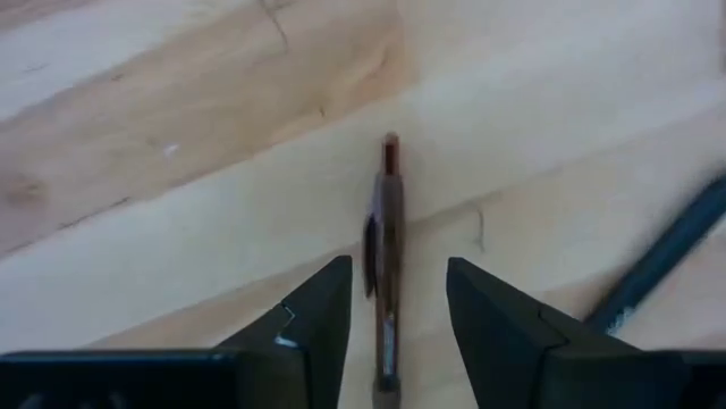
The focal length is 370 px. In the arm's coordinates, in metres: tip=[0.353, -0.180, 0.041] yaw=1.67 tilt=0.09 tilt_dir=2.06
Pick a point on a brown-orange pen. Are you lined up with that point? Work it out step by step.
Brown-orange pen: at (387, 227)
Going straight down, the gripper lands at: (386, 235)
Gap right in the picture ≈ 0.000 m
Gap up in the picture ≈ 0.003 m
Picture right, in the arm's axes = (cos(yaw), sin(yaw)) = (cos(1.67), sin(1.67)) = (-0.099, 0.995)
Picture up, in the arm's axes = (-sin(yaw), cos(yaw)) = (-0.995, -0.099)
Move = gap right · picture right + gap up · picture up = 0.000 · (-0.099, 0.995) + 0.003 · (-0.995, -0.099) = (-0.003, 0.000) m
Target = tip + move = (0.353, -0.180) + (-0.003, 0.000) = (0.350, -0.180) m
Distance to move = √((-0.003)² + 0.000²) = 0.003 m
Lined up (within 0.02 m)? 0.003 < 0.02, so yes
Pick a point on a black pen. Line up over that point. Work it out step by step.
Black pen: at (669, 245)
Going straight down, the gripper lands at: (386, 235)
Gap right in the picture ≈ 0.111 m
Gap up in the picture ≈ -0.006 m
Picture right, in the arm's axes = (cos(yaw), sin(yaw)) = (cos(1.67), sin(1.67)) = (-0.099, 0.995)
Picture up, in the arm's axes = (-sin(yaw), cos(yaw)) = (-0.995, -0.099)
Move = gap right · picture right + gap up · picture up = 0.111 · (-0.099, 0.995) + (-0.006) · (-0.995, -0.099) = (-0.005, 0.111) m
Target = tip + move = (0.353, -0.180) + (-0.005, 0.111) = (0.348, -0.069) m
Distance to move = √((-0.005)² + 0.111²) = 0.111 m
Lined up before the move (within 0.02 m)? 0.111 ≥ 0.02, so no
